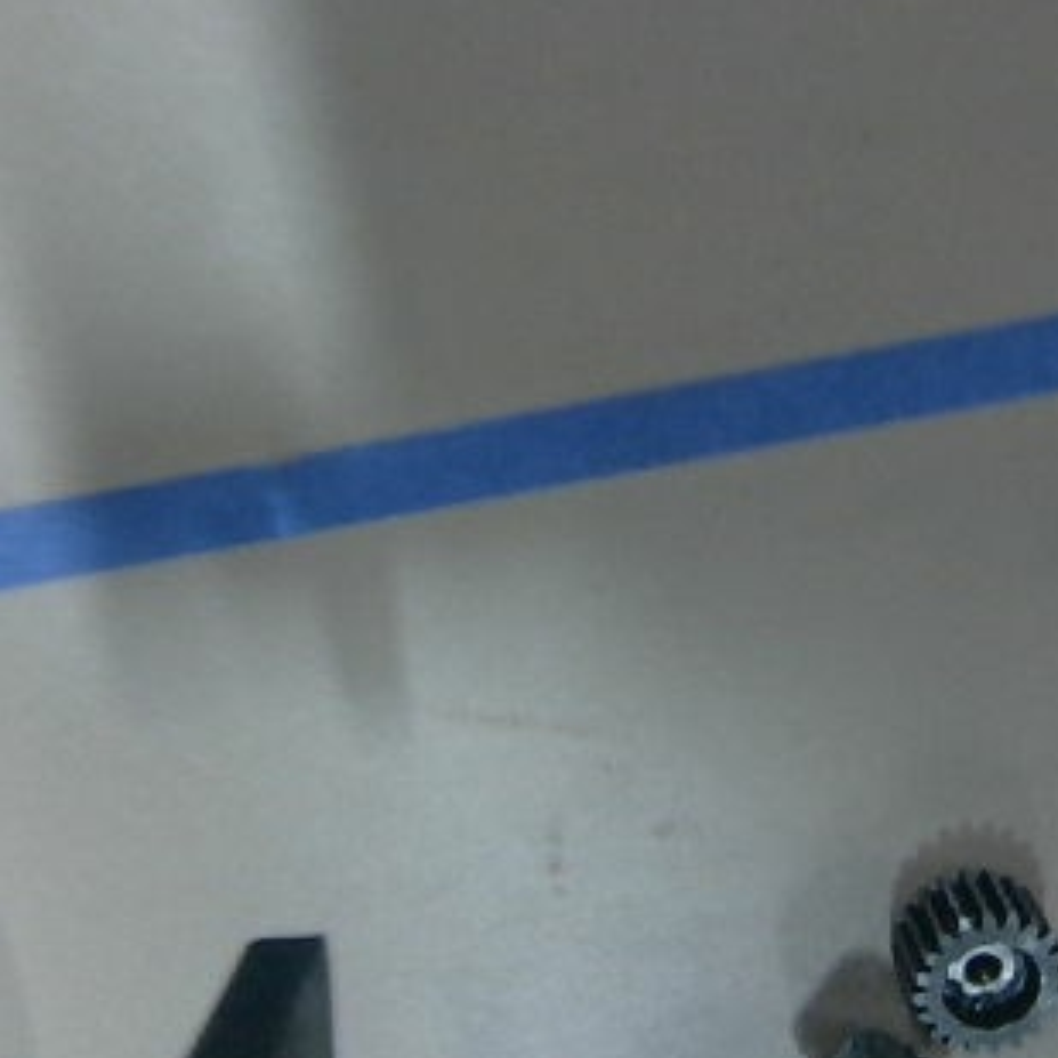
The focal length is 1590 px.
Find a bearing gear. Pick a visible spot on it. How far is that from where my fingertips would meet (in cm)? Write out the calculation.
Where the fingertips would meet: pixel (776, 973), depth ≈ 16.0 cm
Bearing gear: pixel (980, 963), depth ≈ 21.5 cm
Forward = object depth - fingertip depth = 21.5 - 16.0 = 5.5 cm
Right of the fingertips ≈ 3.2 cm
Down from the fingertips ≈ 1.8 cm
Straight-line distance = √(forward² + right² + down²) = √(5.5² + 3.2² + 1.8²) = 6.6 cm
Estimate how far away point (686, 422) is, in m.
0.20
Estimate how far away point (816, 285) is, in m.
0.19
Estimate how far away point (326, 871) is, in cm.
20.6
